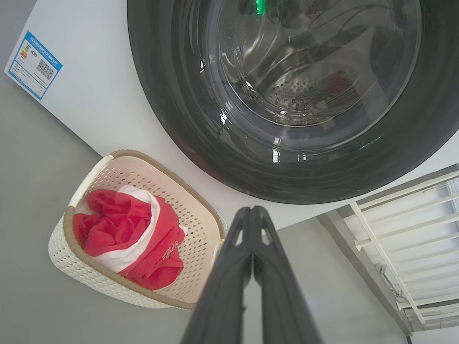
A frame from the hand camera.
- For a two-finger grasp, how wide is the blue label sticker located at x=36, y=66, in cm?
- ~7 cm
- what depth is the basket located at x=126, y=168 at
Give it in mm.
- ~453 mm
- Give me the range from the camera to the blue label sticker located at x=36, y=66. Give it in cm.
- ~40 cm
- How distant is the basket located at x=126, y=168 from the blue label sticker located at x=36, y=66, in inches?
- ~9 in
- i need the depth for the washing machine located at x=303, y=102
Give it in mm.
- ~419 mm
